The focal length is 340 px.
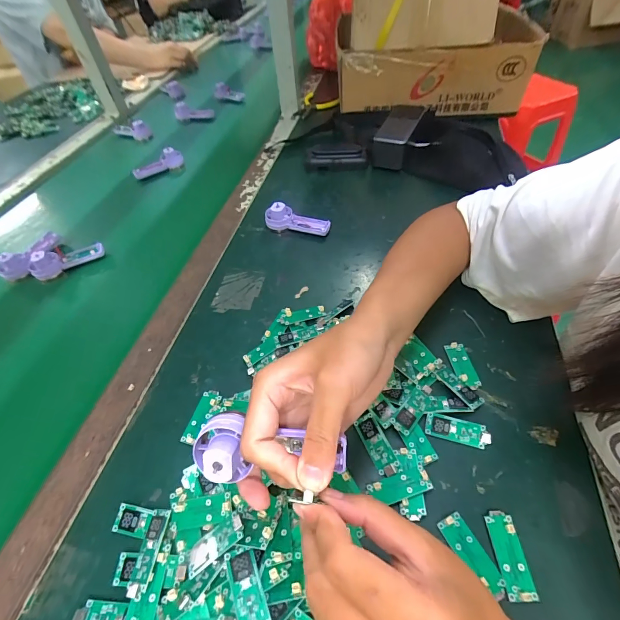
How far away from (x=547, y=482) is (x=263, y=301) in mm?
314

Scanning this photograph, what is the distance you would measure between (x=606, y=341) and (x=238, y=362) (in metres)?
0.296

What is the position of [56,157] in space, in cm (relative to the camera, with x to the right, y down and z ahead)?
(-50.7, -30.5, 67.7)

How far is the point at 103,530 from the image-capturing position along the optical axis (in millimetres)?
262

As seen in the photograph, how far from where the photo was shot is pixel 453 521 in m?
0.249

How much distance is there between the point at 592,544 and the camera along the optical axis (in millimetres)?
240

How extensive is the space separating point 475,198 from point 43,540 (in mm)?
476

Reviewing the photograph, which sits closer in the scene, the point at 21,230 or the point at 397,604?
the point at 397,604

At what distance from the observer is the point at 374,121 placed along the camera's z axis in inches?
25.44

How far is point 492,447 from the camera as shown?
28.3 centimetres

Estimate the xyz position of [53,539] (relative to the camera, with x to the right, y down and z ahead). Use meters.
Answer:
(-0.197, 0.177, 0.260)

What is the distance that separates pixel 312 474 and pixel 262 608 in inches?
4.30

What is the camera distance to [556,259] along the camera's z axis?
0.904 feet

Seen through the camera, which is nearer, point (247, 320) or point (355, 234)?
point (247, 320)

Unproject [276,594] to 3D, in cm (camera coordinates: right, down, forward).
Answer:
(-2.2, 18.5, 22.1)

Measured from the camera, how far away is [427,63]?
569 mm

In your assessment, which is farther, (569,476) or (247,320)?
(247,320)

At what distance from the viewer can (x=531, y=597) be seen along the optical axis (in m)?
0.223

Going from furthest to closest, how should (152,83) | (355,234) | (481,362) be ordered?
(152,83)
(355,234)
(481,362)

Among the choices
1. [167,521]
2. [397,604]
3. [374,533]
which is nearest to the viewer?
[397,604]

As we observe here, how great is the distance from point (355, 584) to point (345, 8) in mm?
1011

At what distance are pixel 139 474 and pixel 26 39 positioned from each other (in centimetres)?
126.8

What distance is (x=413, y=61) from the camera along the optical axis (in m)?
0.583
